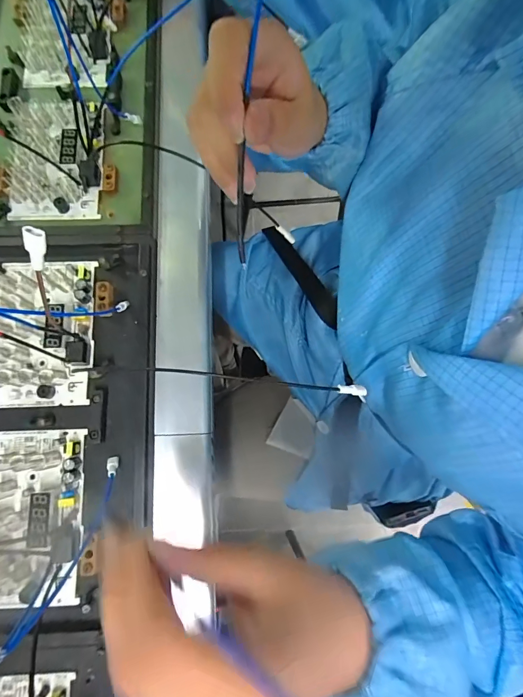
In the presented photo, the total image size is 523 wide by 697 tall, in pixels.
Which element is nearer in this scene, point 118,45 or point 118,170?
point 118,170

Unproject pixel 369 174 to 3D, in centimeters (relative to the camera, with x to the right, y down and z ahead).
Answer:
(8.1, -13.2, 27.5)

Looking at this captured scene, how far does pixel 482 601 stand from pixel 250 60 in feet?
1.078

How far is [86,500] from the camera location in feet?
1.006

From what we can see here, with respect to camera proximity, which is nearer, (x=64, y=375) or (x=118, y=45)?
(x=64, y=375)

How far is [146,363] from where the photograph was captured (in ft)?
1.086

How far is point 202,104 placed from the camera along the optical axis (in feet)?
0.555

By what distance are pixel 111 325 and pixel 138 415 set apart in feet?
0.287

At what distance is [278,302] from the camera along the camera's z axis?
540 millimetres

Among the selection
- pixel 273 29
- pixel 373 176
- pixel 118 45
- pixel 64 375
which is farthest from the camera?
pixel 118 45

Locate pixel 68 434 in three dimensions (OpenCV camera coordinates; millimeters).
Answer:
(-169, 75, 315)

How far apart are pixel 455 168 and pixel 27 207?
0.370m

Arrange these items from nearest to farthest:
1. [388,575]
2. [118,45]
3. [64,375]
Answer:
1. [388,575]
2. [64,375]
3. [118,45]

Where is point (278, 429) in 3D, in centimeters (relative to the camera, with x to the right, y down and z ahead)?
(2.2, 10.9, 50.1)

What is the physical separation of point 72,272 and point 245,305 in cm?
27.0

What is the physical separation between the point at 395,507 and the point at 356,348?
317 millimetres

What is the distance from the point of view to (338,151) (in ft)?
0.884

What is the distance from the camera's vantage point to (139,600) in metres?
0.129

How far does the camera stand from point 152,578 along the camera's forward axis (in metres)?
0.137

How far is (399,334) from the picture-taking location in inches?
10.33

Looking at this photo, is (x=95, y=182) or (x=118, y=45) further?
(x=118, y=45)

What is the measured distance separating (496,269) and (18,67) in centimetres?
49.8

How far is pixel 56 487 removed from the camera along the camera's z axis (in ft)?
1.004
